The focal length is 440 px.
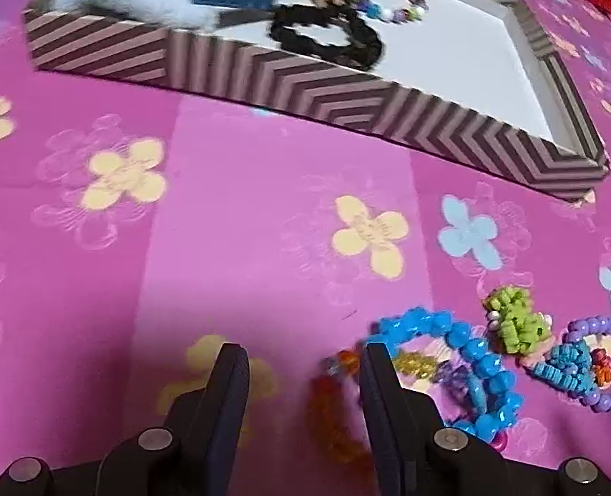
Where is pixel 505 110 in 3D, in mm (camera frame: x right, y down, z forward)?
(136, -93, 267)

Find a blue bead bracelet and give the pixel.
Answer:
[456,372]

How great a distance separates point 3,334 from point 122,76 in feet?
0.437

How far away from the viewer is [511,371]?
0.171 metres

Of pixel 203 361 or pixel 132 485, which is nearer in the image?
pixel 132 485

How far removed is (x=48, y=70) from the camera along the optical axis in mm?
187

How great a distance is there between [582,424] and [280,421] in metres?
0.144

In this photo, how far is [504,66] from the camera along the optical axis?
0.301m

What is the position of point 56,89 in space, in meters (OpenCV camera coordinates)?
(-0.125, -0.079, 0.185)

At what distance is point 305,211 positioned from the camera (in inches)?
7.29

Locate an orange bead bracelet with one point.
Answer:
(330, 414)

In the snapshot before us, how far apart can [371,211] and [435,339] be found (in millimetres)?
63

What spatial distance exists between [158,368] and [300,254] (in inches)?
2.77

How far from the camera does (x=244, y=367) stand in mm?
113

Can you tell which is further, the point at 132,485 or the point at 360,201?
the point at 360,201

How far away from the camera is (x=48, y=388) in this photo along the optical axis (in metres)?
0.125

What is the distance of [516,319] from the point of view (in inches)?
6.60

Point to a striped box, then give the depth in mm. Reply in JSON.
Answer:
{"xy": [305, 89], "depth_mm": 193}

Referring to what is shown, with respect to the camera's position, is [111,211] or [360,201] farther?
[360,201]

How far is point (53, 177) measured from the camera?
0.532 feet
